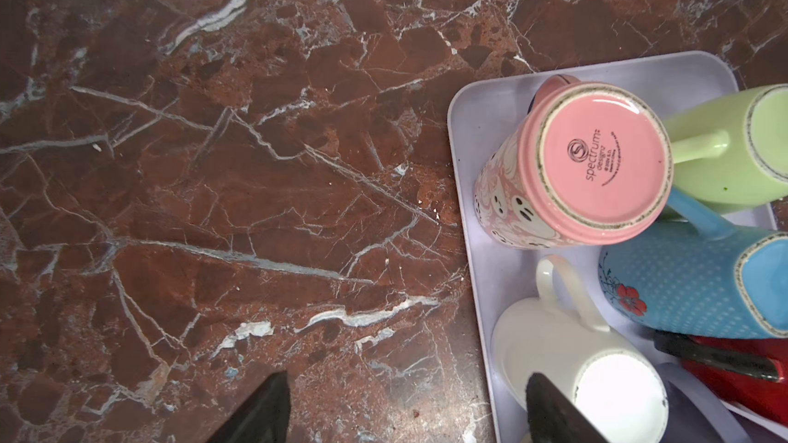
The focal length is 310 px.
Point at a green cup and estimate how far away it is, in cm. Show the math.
Location: (757, 144)
Edge pixels: (739, 92), (770, 201)
Span in the image = √((770 − 739)² + (201 − 92)²) = 113 px
True span ≈ 6.7 cm
Distance = focal length × true span / span in the image = 310 × 6.7 / 113 = 18.4 cm
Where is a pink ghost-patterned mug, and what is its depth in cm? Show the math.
Location: (576, 180)
Edge pixels: (515, 132), (648, 225)
Span in the image = √((648 − 515)² + (225 − 132)²) = 162 px
True span ≈ 8.3 cm
Distance = focal length × true span / span in the image = 310 × 8.3 / 162 = 15.9 cm
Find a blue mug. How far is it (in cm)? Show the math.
Location: (705, 276)
Edge pixels: (694, 334), (737, 225)
Span in the image = √((737 − 694)² + (334 − 225)²) = 117 px
True span ≈ 7.2 cm
Distance = focal length × true span / span in the image = 310 × 7.2 / 117 = 19.1 cm
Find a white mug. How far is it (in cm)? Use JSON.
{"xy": [548, 339], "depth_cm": 19.7}
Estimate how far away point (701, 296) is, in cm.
18.9
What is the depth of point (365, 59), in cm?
29.7
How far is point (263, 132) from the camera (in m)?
0.288
